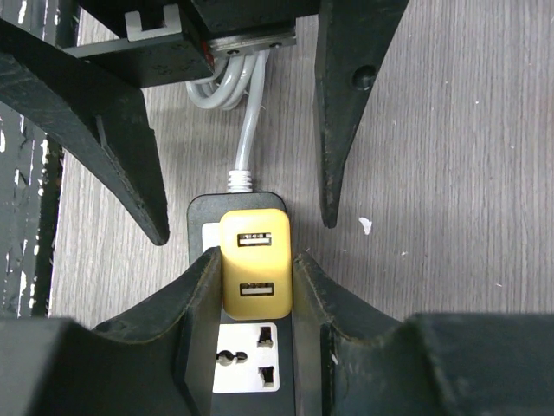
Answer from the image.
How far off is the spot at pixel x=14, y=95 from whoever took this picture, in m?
0.112
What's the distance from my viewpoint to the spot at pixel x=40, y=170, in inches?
9.2
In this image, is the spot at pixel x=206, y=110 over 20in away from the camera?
no
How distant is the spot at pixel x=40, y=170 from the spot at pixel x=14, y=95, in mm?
141
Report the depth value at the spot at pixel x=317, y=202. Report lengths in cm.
22.4
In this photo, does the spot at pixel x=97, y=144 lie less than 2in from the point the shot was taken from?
no
